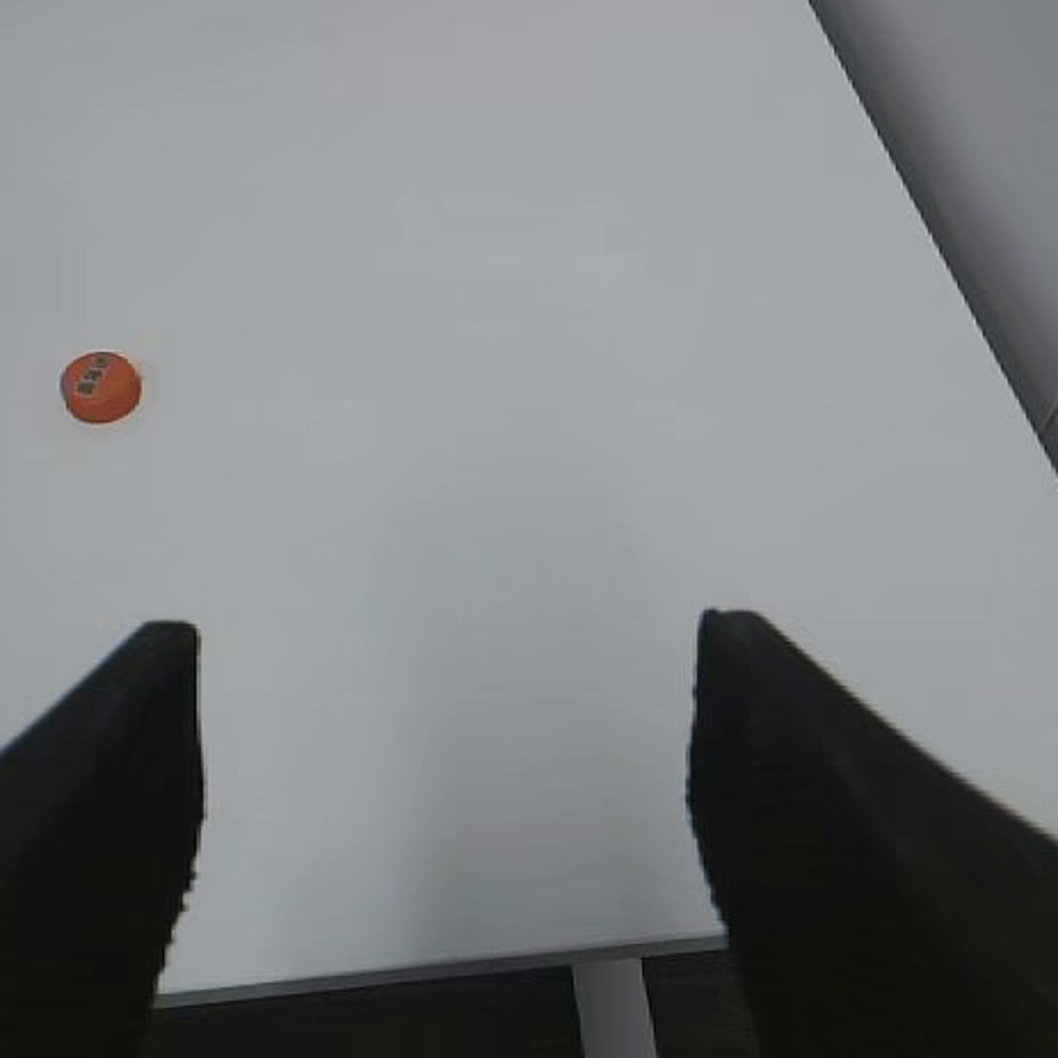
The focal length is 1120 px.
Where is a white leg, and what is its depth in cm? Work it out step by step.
Location: (606, 1002)
Opposite edges: (578, 1015), (648, 1006)
Apparent size = √((648 − 578)² + (1015 − 1006)²) = 71 px
Real size ≈ 2.4 cm
Distance from the camera = focal length × real size / apparent size = 1120 × 2.4 / 71 = 37.9 cm
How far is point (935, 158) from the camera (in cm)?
56.8
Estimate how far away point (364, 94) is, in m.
0.602
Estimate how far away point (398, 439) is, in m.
0.457
